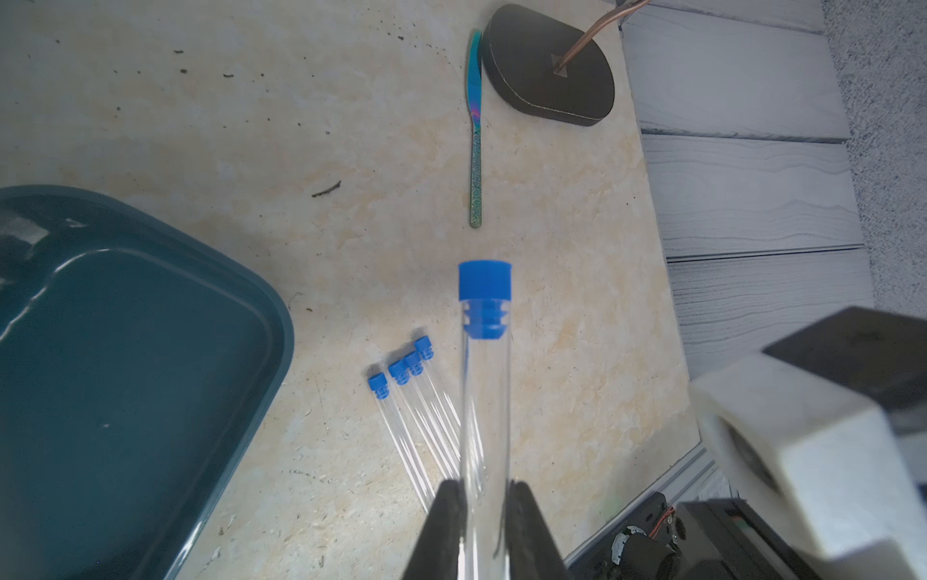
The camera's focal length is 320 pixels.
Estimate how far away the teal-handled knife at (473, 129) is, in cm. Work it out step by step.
Real size ≈ 22.5 cm
Opposite edges: (473, 31), (473, 227)
Apparent size = 227 - 31 = 196 px
Distance from the camera = focal length × real size / apparent size = 320 × 22.5 / 196 = 36.7 cm
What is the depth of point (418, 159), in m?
0.34
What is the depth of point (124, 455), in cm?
21.4
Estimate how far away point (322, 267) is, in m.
0.29
